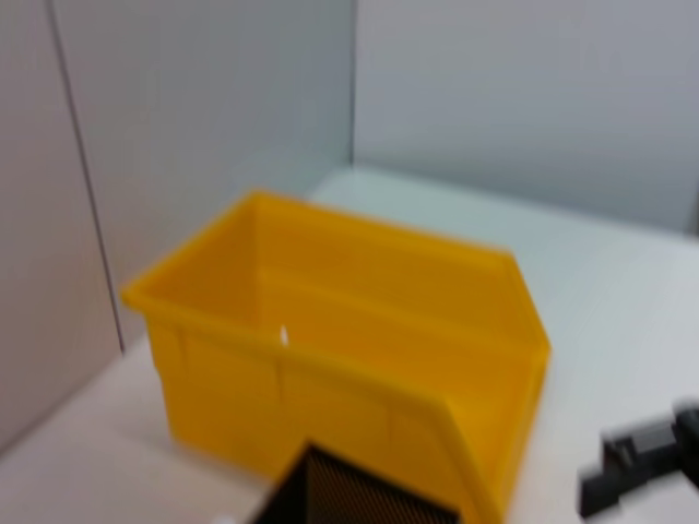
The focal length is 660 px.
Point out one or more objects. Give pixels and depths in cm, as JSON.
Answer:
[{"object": "pen holder", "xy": [360, 498], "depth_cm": 28.8}, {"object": "trash can", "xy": [360, 329], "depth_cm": 47.0}]

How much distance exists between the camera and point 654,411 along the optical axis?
46.9 centimetres

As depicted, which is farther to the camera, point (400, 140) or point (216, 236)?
point (400, 140)

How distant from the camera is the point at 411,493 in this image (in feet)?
0.897

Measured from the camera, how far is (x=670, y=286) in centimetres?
59.8

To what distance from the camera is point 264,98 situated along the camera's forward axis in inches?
23.59

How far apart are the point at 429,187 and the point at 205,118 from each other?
318 mm

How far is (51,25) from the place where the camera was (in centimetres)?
37.9

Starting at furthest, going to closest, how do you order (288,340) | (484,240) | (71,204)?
(484,240) → (288,340) → (71,204)

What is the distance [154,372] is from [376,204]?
1.072 feet

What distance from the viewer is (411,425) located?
1.053ft

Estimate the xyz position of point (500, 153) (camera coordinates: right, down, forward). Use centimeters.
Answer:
(18.4, -13.0, 77.6)

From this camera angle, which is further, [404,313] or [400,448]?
[404,313]

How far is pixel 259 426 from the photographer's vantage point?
14.87 inches

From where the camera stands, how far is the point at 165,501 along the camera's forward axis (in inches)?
15.61

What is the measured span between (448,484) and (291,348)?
0.103m

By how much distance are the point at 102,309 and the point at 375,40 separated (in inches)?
17.44

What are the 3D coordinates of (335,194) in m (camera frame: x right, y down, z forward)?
(-0.007, -0.079, 0.743)
